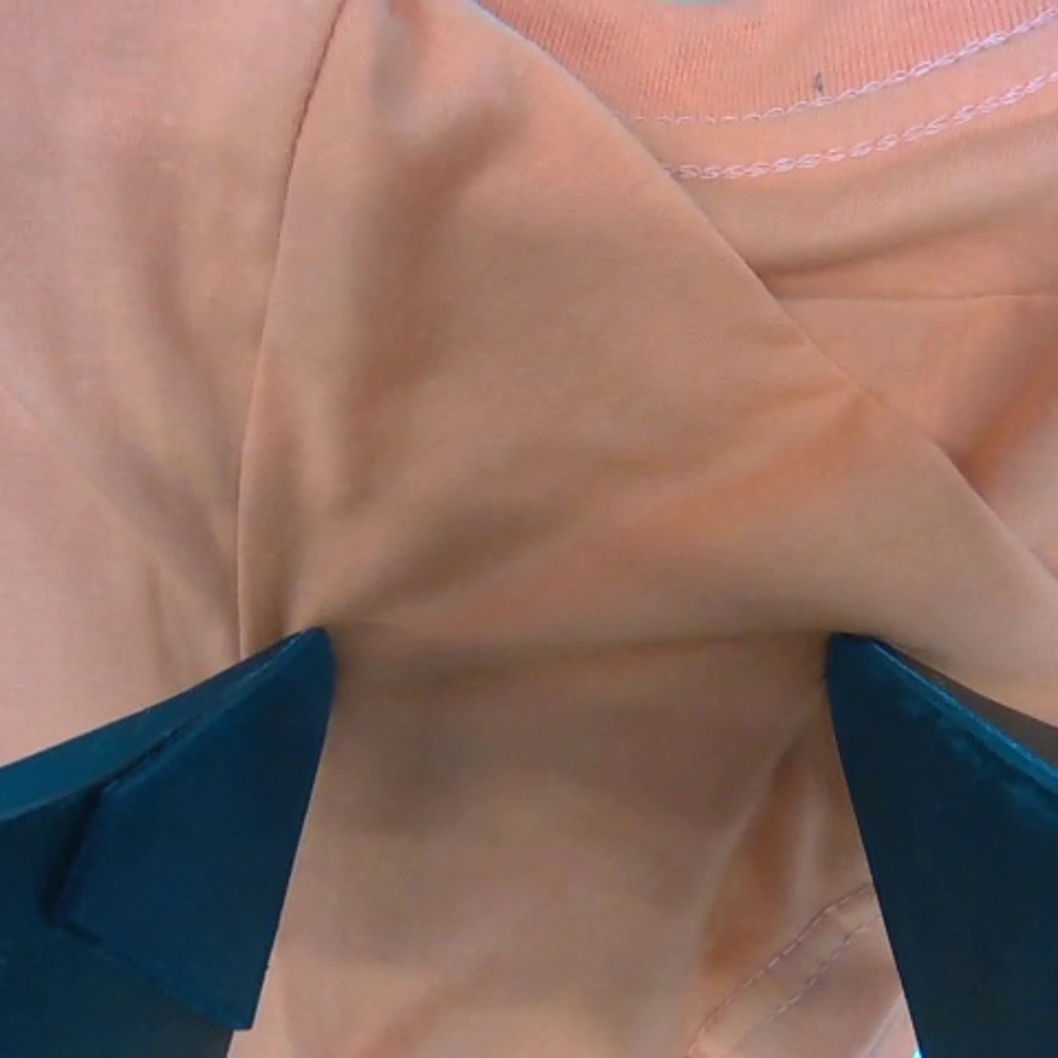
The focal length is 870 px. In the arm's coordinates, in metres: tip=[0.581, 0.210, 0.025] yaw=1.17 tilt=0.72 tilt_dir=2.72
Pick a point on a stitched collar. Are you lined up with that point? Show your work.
Stitched collar: at (854, 67)
Going straight down, the gripper lands at: (575, 646)
Gap right in the image ≈ 0.041 m
Gap up in the image ≈ 0.089 m
Image right, in the arm's axes = (cos(yaw), sin(yaw)) = (cos(1.17), sin(1.17)) = (0.390, 0.921)
Image up, in the arm's axes = (-sin(yaw), cos(yaw)) = (-0.921, 0.390)
Move = gap right × image right + gap up × image up = 0.041 × (0.390, 0.921) + 0.089 × (-0.921, 0.390) = (-0.066, 0.072) m
Target = tip + move = (0.581, 0.210) + (-0.066, 0.072) = (0.515, 0.282) m
Length of the move = √((-0.066)² + 0.072²) = 0.098 m
Lined up (within 0.02 m)? 0.098 ≥ 0.02, so no
